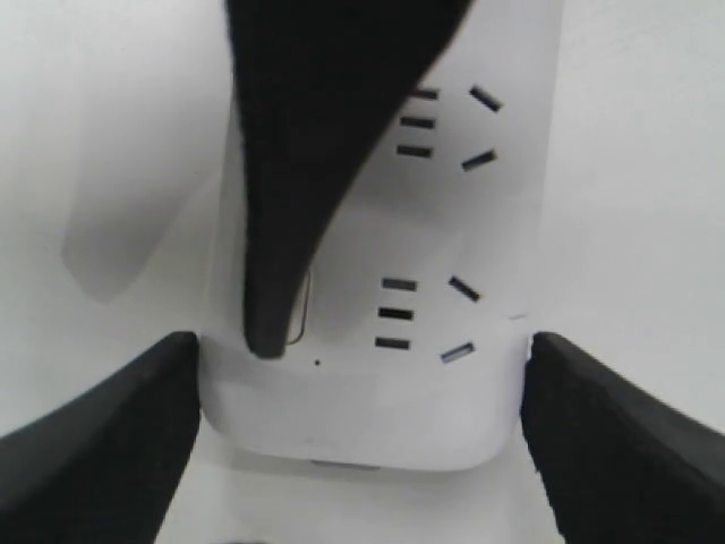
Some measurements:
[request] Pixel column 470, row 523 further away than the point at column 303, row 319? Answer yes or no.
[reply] Yes.
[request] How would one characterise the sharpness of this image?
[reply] Somewhat soft and blurry
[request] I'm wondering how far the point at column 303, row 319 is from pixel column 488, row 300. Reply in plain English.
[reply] A straight line from pixel column 488, row 300 to the point at column 303, row 319 would be 1.5 in long.
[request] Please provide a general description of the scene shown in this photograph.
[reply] A white, rounded object with short dark slots on its face is positioned between two dark gripper fingers against a pale surface. A dark, tapering object extends down from the top of the frame and covers part of the white object. A soft shadow falls on the pale surface at the upper left.
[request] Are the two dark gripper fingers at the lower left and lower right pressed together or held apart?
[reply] Held apart
